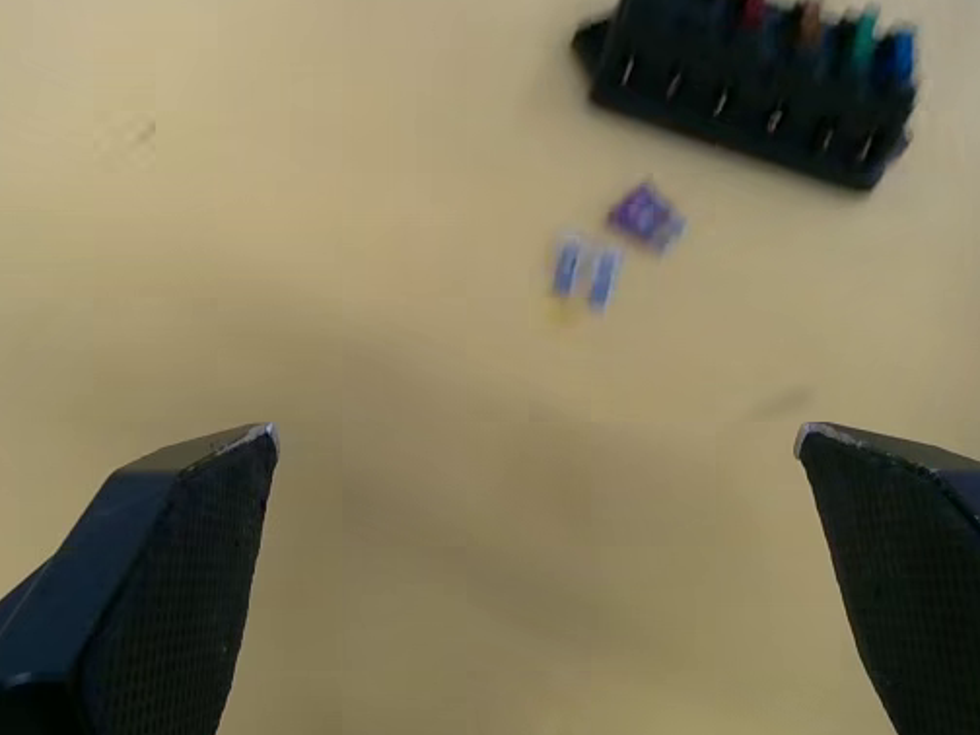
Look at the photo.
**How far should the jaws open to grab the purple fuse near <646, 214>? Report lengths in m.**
0.018 meters

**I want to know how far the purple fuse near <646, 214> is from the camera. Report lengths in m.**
0.218 meters

